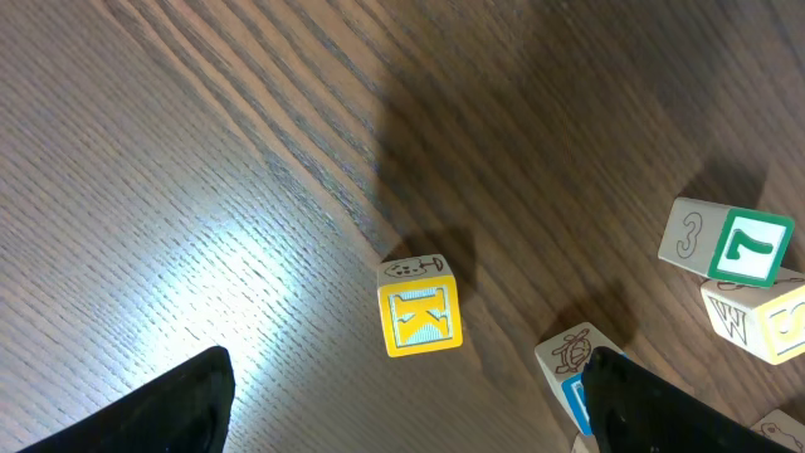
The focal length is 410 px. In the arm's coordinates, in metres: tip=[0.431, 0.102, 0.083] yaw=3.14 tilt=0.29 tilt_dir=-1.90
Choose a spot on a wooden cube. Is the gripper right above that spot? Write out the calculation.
Wooden cube: pixel (418, 293)
Spot straight below the gripper: (387, 288)
Error right in the image ≈ 0.012 m
Error up in the image ≈ -0.002 m
Image right, in the arm's axes = (cos(yaw), sin(yaw)) = (cos(3.14), sin(3.14)) = (-1.000, 0.002)
Image up, in the arm's axes = (-sin(yaw), cos(yaw)) = (-0.002, -1.000)
Move = error right × image right + error up × image up = 0.012 × (-1.000, 0.002) + (-0.002) × (-0.002, -1.000) = (-0.012, 0.002) m
Goal = tip + move = (0.431, 0.102) + (-0.012, 0.002) = (0.419, 0.104) m
Distance to move = √((-0.012)² + 0.002²) = 0.012 m
Lined up (within 0.02 m)? 0.012 < 0.02, so yes
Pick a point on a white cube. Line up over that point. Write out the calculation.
White cube: pixel (562, 352)
Spot straight below the gripper: (387, 288)
Error right in the image ≈ 0.080 m
Error up in the image ≈ -0.038 m
Image right, in the arm's axes = (cos(yaw), sin(yaw)) = (cos(3.14), sin(3.14)) = (-1.000, 0.002)
Image up, in the arm's axes = (-sin(yaw), cos(yaw)) = (-0.002, -1.000)
Move = error right × image right + error up × image up = 0.080 × (-1.000, 0.002) + (-0.038) × (-0.002, -1.000) = (-0.080, 0.038) m
Goal = tip + move = (0.431, 0.102) + (-0.080, 0.038) = (0.351, 0.140) m
Distance to move = √((-0.080)² + 0.038²) = 0.089 m
Lined up before moving (within 0.02 m)? 0.089 ≥ 0.02, so no
